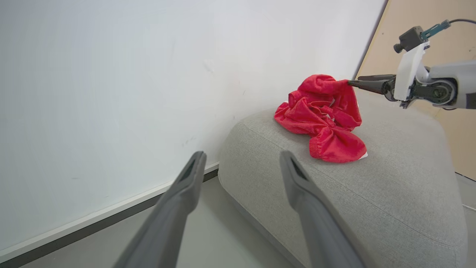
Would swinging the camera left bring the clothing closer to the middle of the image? No.
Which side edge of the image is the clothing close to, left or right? Right.
